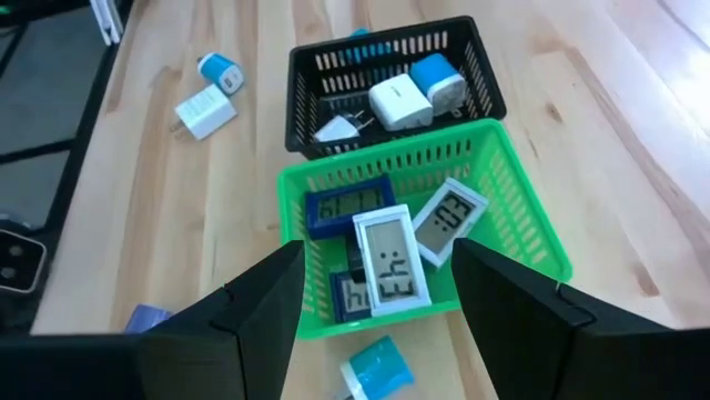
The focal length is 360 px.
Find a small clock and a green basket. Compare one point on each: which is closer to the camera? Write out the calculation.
Small clock: at (397, 289), depth ≈ 21.1 cm
Green basket: at (464, 151), depth ≈ 25.3 cm
Compare the depths: 21.1 < 25.3
Closer: small clock
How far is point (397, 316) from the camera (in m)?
0.191
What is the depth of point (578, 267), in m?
0.237
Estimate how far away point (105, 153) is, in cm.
36.7
